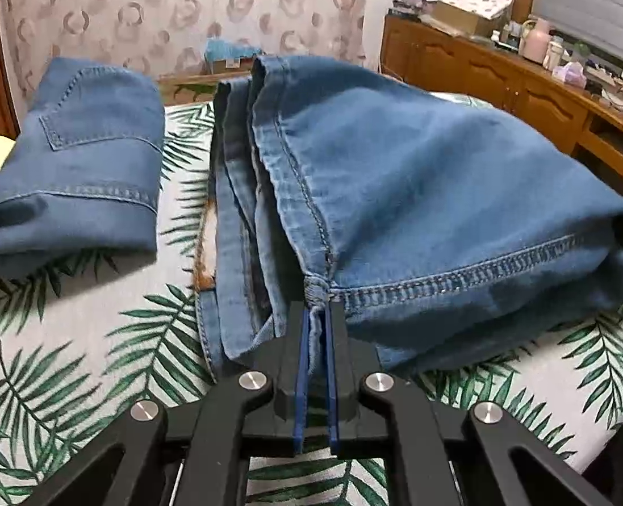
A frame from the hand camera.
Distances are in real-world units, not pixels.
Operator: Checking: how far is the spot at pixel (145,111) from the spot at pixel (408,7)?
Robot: The spot at pixel (145,111) and the spot at pixel (408,7) are 2.00 metres apart.
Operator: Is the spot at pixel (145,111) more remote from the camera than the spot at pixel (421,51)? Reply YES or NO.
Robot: NO
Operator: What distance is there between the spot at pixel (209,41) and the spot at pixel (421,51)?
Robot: Between the spot at pixel (209,41) and the spot at pixel (421,51), the distance is 1.15 metres.
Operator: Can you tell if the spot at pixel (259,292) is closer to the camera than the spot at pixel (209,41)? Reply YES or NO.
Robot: YES
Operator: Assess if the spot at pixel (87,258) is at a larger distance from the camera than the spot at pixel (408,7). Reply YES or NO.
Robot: NO
